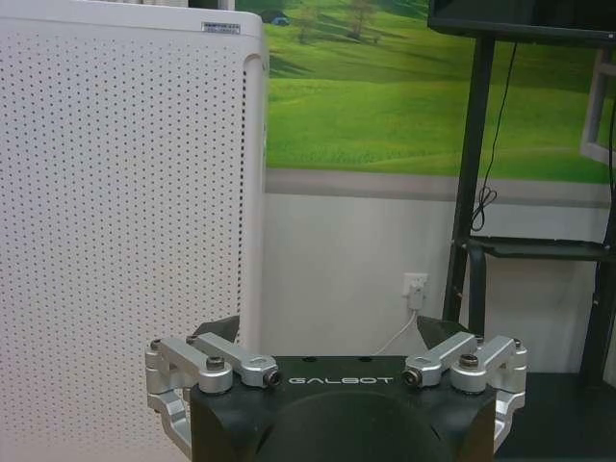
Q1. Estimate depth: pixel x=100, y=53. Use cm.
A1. The depth is 69.2 cm.

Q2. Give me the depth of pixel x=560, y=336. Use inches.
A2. Around 54.8 in.

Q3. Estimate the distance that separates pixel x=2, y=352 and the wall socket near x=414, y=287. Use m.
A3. Roughly 1.147 m.

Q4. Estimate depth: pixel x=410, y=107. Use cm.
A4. About 122.9 cm.

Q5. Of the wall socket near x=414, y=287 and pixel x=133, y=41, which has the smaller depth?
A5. The closer one is pixel x=133, y=41.

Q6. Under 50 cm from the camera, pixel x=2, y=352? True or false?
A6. false

